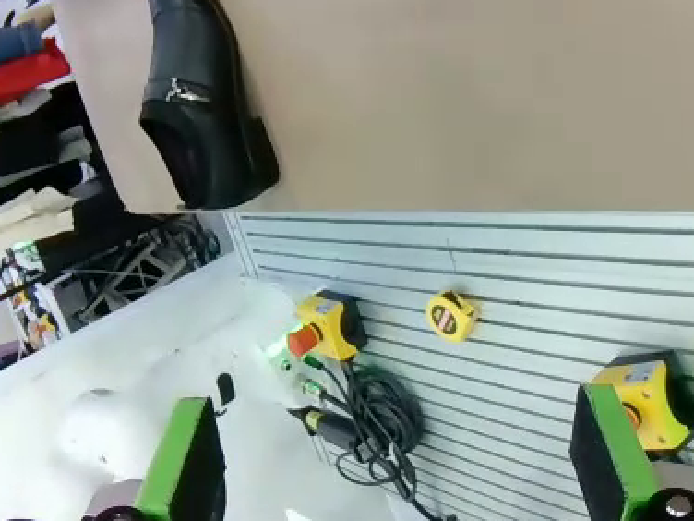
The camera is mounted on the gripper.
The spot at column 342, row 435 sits 1099 millimetres from the camera.
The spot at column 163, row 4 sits 632 millimetres from the camera.
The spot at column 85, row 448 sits 870 millimetres from the camera.
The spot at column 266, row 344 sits 1012 millimetres from the camera.
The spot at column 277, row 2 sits 560 millimetres from the camera.
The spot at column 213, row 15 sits 620 millimetres from the camera.
